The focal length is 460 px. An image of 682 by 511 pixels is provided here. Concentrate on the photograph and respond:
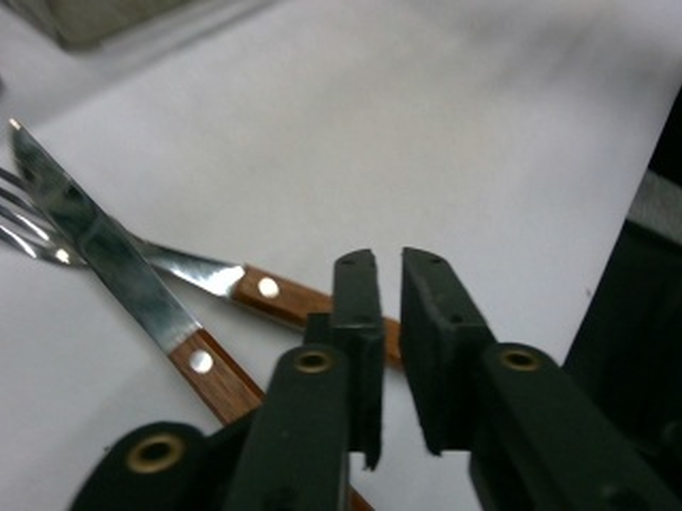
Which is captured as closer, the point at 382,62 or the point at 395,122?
the point at 395,122

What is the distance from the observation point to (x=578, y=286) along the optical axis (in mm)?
195

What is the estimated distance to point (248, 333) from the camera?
15.5cm

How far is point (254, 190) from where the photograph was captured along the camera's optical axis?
18.8 centimetres

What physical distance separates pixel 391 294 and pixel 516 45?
0.214m

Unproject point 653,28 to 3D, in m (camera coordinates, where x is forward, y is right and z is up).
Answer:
(0.350, 0.241, 0.175)

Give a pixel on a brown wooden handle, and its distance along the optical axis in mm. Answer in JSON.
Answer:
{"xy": [293, 299], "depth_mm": 150}

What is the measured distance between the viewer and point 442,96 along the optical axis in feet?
0.816

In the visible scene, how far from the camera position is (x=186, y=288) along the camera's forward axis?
15.9 cm

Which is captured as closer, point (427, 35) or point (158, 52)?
point (158, 52)

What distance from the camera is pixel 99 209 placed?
6.23 inches

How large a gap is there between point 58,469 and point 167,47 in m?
0.189

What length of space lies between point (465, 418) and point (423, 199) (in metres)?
0.141

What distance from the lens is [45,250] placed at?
156mm

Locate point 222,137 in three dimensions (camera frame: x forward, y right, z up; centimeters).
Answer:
(20.1, -5.1, 5.1)

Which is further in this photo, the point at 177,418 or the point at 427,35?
the point at 427,35

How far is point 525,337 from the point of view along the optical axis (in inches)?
6.89

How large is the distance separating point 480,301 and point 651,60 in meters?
0.266
